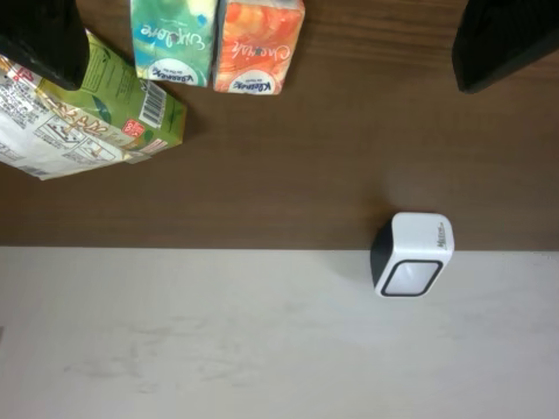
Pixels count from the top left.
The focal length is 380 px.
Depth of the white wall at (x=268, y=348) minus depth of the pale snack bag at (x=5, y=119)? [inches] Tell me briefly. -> About 11.2 inches further away.
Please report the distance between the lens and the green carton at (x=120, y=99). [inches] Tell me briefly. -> Approximately 10.6 inches.
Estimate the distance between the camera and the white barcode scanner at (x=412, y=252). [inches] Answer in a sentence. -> The camera is 20.1 inches from the white barcode scanner at (x=412, y=252).
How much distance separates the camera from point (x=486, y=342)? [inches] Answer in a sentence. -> I'd say 23.7 inches.
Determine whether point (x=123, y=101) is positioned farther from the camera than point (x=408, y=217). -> No.
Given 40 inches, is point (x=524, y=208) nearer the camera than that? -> Yes.
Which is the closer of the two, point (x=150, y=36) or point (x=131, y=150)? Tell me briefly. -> Point (x=150, y=36), I think.
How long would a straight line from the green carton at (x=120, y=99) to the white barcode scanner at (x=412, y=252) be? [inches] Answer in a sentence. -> The distance is about 15.9 inches.
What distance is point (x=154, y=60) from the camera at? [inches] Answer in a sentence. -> It's roughly 10.1 inches from the lens.
